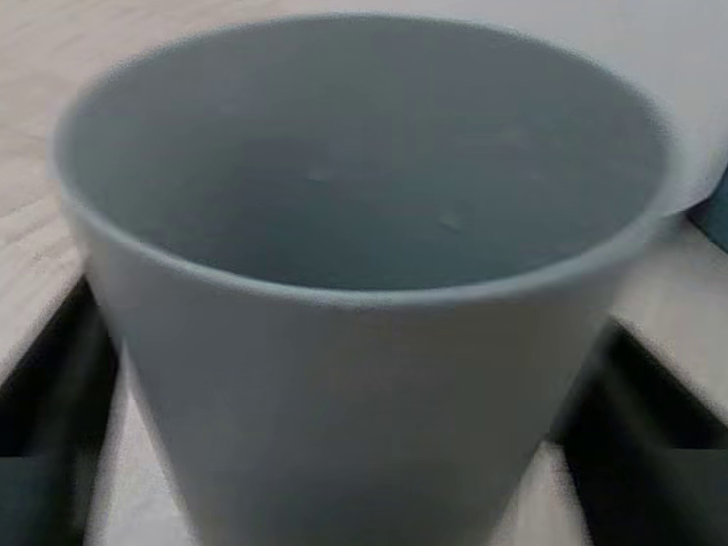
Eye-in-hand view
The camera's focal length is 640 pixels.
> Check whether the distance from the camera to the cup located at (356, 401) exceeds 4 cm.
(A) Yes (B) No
(A)
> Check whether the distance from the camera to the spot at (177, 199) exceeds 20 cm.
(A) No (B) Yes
(A)
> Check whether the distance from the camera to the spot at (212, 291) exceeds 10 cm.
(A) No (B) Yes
(A)
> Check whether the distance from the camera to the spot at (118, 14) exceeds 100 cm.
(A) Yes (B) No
(B)
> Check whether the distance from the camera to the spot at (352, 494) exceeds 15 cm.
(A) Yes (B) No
(B)
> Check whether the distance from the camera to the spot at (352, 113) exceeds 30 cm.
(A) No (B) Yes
(A)
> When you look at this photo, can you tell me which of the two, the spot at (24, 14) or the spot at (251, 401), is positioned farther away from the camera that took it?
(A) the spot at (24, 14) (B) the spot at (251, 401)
(A)
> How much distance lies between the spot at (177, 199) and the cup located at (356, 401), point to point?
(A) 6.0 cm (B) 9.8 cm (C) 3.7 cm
(A)
